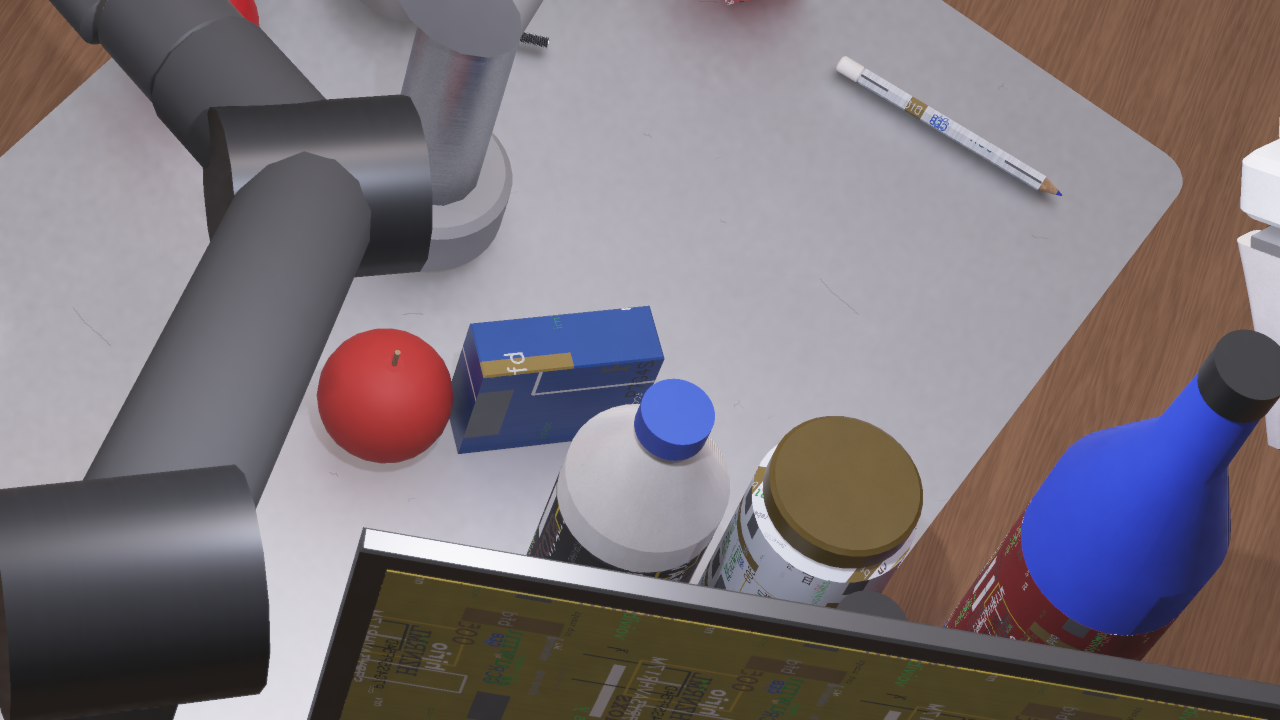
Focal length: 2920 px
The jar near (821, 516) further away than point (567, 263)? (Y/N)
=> N
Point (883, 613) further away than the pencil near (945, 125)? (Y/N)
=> N
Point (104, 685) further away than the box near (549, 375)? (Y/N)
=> N
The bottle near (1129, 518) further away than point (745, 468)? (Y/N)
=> N
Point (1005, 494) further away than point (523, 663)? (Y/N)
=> Y
